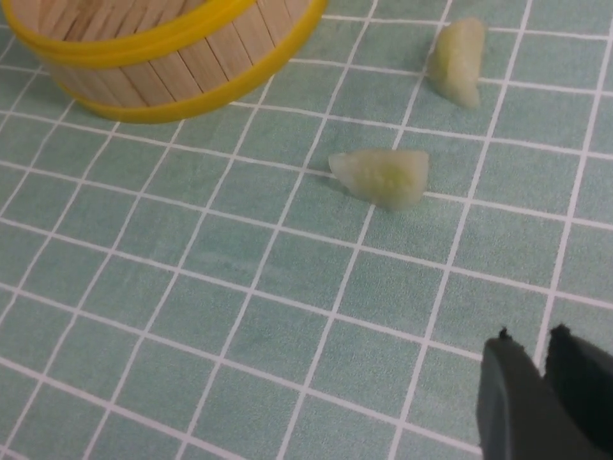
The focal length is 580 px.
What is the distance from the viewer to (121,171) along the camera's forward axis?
38.1 cm

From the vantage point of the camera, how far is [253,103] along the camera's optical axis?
1.245ft

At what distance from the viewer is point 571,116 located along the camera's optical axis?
315 mm

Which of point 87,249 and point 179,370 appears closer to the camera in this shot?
point 179,370

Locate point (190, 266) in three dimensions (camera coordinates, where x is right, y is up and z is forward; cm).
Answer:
(-6.7, -2.1, 33.2)

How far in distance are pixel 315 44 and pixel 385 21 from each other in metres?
0.048

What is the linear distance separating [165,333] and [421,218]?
0.152 metres

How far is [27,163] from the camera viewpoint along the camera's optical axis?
0.408 m

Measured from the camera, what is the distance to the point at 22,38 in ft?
1.228

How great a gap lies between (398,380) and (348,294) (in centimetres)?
5.1

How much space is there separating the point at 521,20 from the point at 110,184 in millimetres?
276

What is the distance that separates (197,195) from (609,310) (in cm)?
23.0

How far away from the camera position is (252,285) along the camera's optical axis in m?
0.315

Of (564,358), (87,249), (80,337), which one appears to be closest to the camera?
(564,358)

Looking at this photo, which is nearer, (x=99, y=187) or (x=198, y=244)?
(x=198, y=244)

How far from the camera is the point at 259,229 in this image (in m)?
0.332

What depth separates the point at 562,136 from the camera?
0.311m

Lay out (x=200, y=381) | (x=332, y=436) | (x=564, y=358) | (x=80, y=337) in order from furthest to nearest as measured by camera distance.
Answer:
(x=80, y=337), (x=200, y=381), (x=332, y=436), (x=564, y=358)

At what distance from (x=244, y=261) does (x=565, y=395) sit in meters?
0.241

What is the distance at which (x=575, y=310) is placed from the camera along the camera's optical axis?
26.6 centimetres

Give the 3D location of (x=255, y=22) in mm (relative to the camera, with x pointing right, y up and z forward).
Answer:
(-31, 125, 352)

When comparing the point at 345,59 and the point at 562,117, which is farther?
the point at 345,59

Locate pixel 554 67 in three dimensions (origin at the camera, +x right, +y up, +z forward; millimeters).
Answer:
(141, 92, 333)
